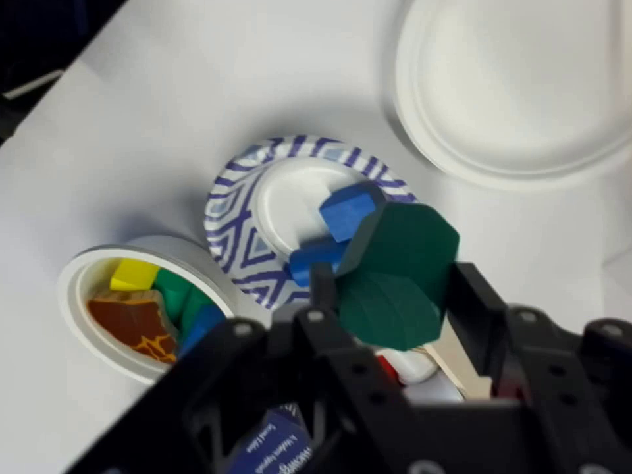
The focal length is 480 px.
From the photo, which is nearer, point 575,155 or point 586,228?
point 575,155

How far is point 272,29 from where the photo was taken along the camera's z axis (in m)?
0.283

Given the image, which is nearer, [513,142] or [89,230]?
[513,142]

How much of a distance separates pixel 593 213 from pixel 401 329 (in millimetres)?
214

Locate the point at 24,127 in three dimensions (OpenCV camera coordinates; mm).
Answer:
(-220, -83, 359)

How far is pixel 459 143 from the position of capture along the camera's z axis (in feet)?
0.957

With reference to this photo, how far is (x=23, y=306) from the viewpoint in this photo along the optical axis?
49.0 cm

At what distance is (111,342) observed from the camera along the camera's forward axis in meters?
0.414

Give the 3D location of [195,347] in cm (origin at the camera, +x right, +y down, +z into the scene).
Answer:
(-2.8, 2.6, 11.1)

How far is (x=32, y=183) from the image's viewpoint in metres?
0.390

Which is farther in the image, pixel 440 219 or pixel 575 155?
pixel 575 155

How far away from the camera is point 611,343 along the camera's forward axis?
0.377 feet

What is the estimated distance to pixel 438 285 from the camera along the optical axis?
0.160 m

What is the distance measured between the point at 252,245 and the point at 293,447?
0.216m

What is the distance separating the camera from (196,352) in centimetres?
10.8

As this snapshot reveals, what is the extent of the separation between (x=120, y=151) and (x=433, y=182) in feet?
0.743

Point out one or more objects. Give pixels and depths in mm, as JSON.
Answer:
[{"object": "blue-patterned bowl", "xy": [233, 217], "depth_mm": 344}, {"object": "green block", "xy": [404, 257], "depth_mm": 162}]

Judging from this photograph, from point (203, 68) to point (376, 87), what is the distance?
0.363ft
